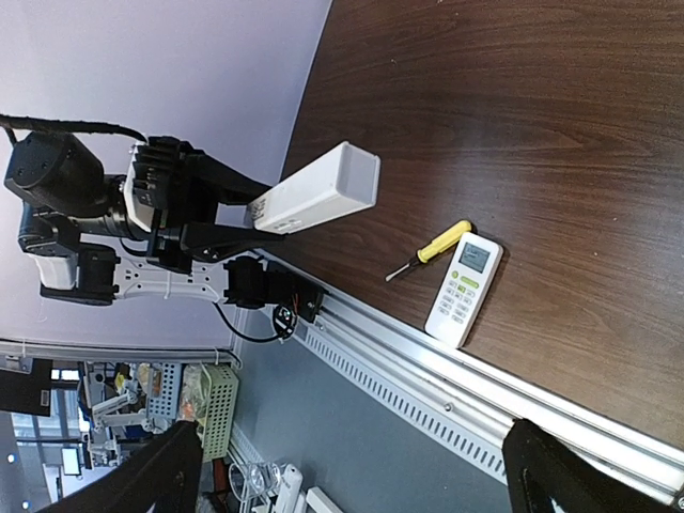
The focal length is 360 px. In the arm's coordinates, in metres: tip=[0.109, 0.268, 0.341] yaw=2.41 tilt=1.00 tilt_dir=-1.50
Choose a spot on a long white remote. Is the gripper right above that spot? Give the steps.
Long white remote: at (476, 259)
Spot straight below the gripper: (594, 348)
Gap right in the picture ≈ -0.129 m
Gap up in the picture ≈ 0.112 m
Picture right, in the arm's axes = (cos(yaw), sin(yaw)) = (cos(2.41), sin(2.41)) = (-0.744, 0.668)
Picture up, in the arm's axes = (-sin(yaw), cos(yaw)) = (-0.668, -0.744)
Move = gap right × picture right + gap up × picture up = -0.129 × (-0.744, 0.668) + 0.112 × (-0.668, -0.744) = (0.021, -0.170) m
New position = tip + move = (0.109, 0.268) + (0.021, -0.170) = (0.130, 0.098) m
Distance to move = √(0.021² + (-0.170)²) = 0.171 m
Lined up (within 0.02 m)? 0.171 ≥ 0.02, so no
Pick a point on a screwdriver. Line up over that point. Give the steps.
Screwdriver: at (450, 237)
Spot straight below the gripper: (594, 348)
Gap right in the picture ≈ -0.162 m
Gap up in the picture ≈ 0.145 m
Picture right, in the arm's axes = (cos(yaw), sin(yaw)) = (cos(2.41), sin(2.41)) = (-0.744, 0.668)
Picture up, in the arm's axes = (-sin(yaw), cos(yaw)) = (-0.668, -0.744)
Move = gap right × picture right + gap up × picture up = -0.162 × (-0.744, 0.668) + 0.145 × (-0.668, -0.744) = (0.024, -0.216) m
New position = tip + move = (0.109, 0.268) + (0.024, -0.216) = (0.133, 0.052) m
Distance to move = √(0.024² + (-0.216)²) = 0.217 m
Lined up to begin with (within 0.02 m)? 0.217 ≥ 0.02, so no
